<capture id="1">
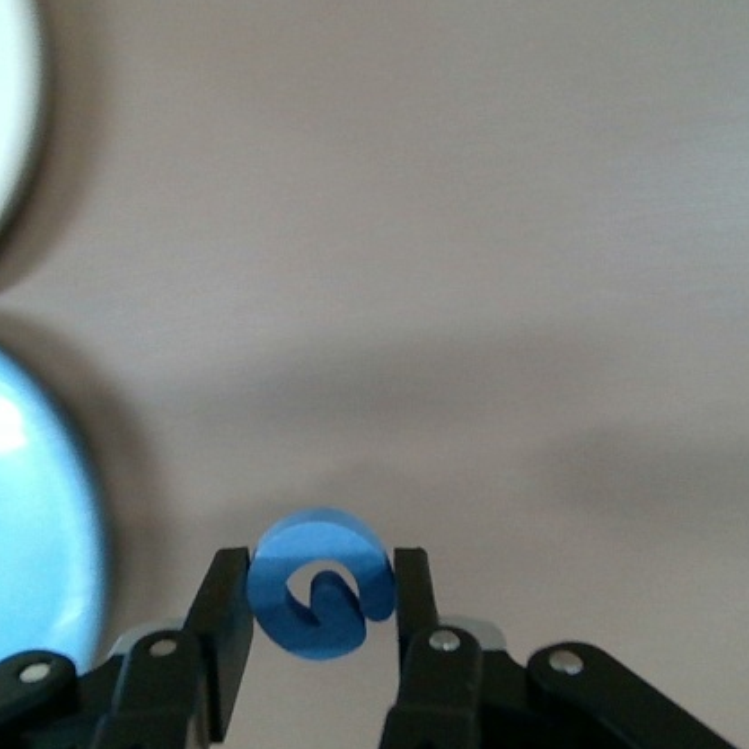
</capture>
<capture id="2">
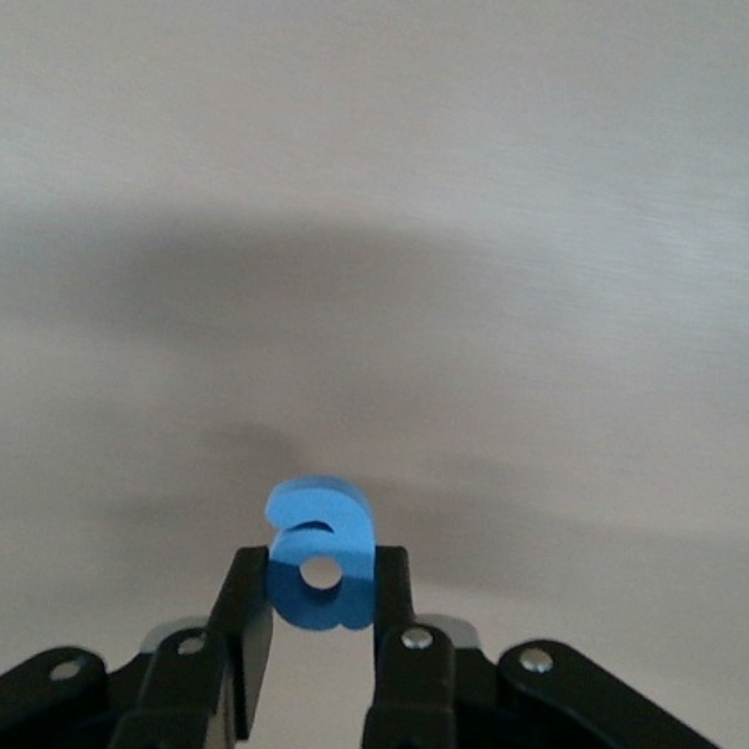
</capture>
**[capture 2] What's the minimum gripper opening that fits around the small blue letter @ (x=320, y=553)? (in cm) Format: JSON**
{"estimate_cm": 2.1}

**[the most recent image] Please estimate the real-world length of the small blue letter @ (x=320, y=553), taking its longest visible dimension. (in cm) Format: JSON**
{"estimate_cm": 3.2}

